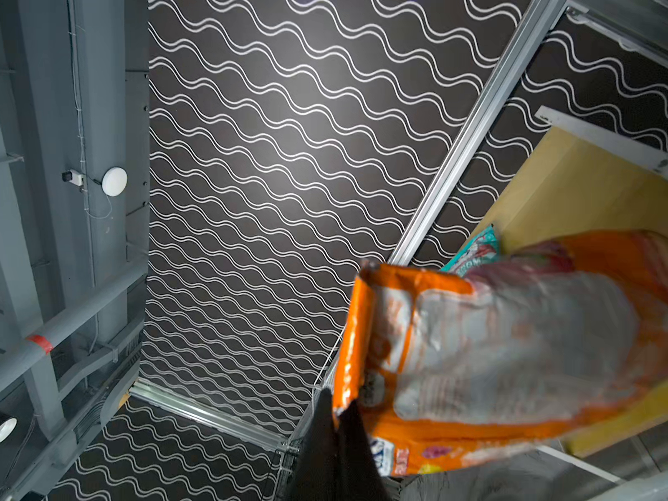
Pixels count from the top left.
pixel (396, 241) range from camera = 57 centimeters
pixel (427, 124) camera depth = 45 centimeters
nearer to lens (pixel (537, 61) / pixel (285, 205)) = pixel (537, 61)
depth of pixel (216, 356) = 85 centimeters
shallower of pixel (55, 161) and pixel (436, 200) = pixel (436, 200)
